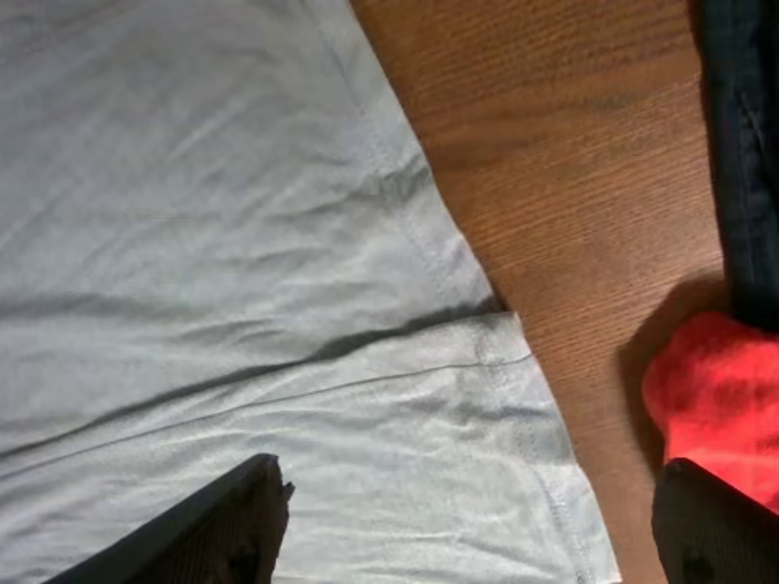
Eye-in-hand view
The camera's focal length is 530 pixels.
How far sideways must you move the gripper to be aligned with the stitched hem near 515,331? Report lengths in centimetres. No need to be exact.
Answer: Right by 2cm.
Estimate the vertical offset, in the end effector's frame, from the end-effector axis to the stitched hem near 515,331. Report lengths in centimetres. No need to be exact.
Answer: Down by 4cm.
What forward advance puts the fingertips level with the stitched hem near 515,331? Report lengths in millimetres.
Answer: About 123mm.
